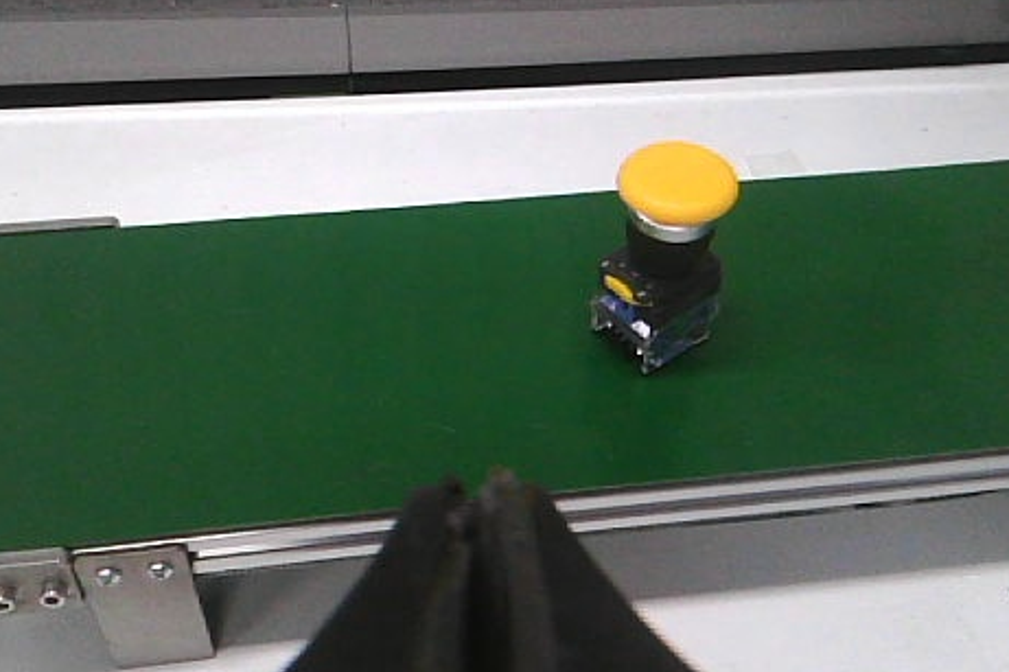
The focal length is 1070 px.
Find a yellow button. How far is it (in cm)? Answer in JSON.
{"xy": [675, 182], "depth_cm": 33.5}
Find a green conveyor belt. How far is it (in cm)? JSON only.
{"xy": [134, 381], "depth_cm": 37.0}
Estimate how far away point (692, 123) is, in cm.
60.1
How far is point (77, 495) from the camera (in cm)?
33.6
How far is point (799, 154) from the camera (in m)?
0.58
